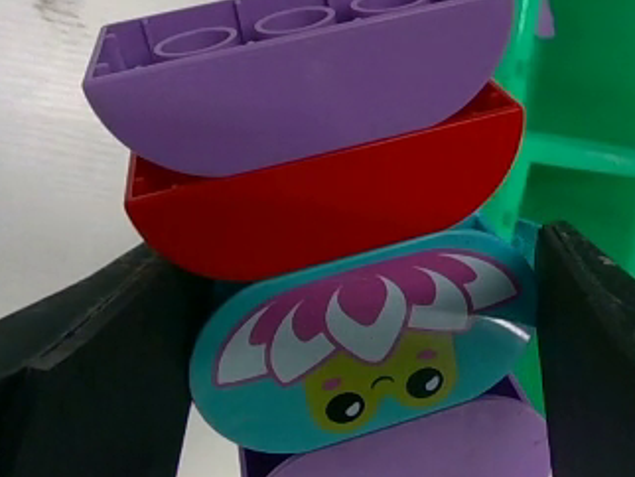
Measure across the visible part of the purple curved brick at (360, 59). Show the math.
Actual size ≈ 5.9 cm
Opposite edges: (97, 114), (510, 28)
Size in the image = √((510 - 97)² + (114 - 28)²) = 422 px
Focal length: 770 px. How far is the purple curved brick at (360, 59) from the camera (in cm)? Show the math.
Distance from the camera = focal length × actual size / size in the image = 770 × 5.9 / 422 = 10.8 cm
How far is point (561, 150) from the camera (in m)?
0.33
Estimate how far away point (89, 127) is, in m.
0.28
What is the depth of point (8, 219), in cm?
26.8
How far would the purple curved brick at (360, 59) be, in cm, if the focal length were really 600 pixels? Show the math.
Distance from the camera = focal length × actual size / size in the image = 600 × 5.9 / 422 = 8.4 cm
